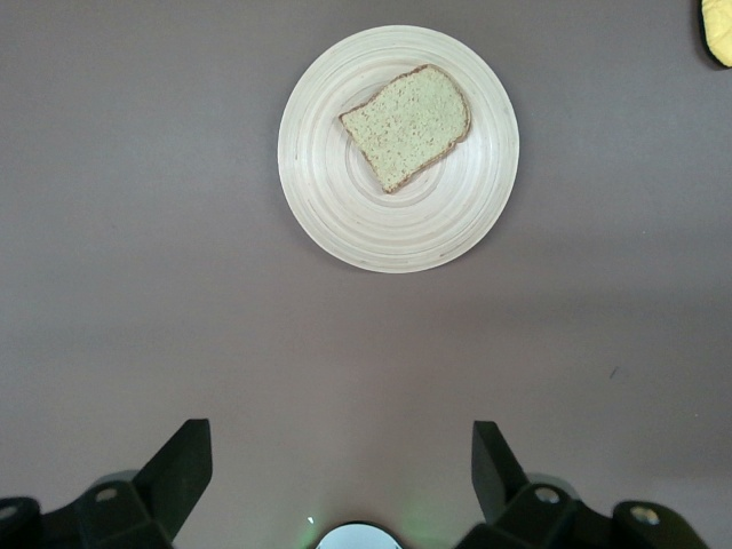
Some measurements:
**Question:** How much is the distance from point 570,367 to point 114,284?
1. 2864 mm
2. 679 mm
3. 331 mm
4. 1395 mm
**Answer:** 2

**Question:** Point 138,262: less than 380 mm from camera?
1. Yes
2. No
**Answer:** 2

**Question:** Point 228,184 to point 138,262, how far?
1. 439 mm
2. 280 mm
3. 179 mm
**Answer:** 3

**Question:** What's the camera depth reading for point 50,50?
1. 592 mm
2. 1021 mm
**Answer:** 1

**Question:** What's the depth to point 247,273?
1. 1339 mm
2. 640 mm
3. 5867 mm
4. 2803 mm
**Answer:** 2

